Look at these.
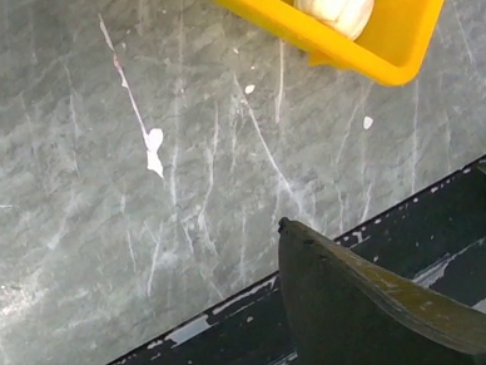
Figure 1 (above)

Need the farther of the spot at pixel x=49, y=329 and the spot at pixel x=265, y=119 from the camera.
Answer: The spot at pixel x=265, y=119 is further away.
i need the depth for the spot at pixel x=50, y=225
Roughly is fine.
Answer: 13 in from the camera.
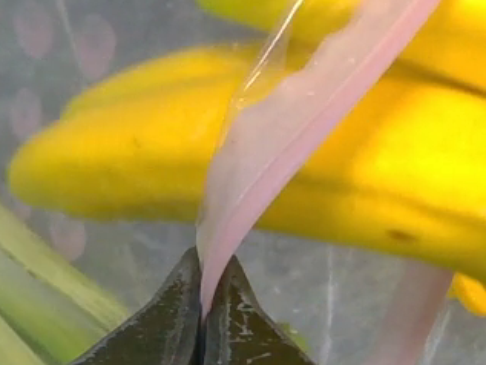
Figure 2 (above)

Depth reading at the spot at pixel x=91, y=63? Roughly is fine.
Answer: Estimated at 16 in.
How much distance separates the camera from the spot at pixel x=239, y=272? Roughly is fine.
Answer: About 5 in from the camera.
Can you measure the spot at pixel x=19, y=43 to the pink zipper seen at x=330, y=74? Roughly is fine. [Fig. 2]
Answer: Straight line: 13 in.
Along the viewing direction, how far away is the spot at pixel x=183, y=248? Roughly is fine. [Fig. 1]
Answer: I'd say 15 in.
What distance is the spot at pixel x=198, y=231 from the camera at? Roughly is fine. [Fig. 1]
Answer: 15 in or so.
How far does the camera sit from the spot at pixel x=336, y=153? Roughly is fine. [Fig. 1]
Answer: It's roughly 17 in from the lens.
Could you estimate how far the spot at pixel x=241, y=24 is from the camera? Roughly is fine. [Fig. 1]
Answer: Maybe 15 in.
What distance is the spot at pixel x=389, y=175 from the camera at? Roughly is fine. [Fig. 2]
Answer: 5 in, roughly.
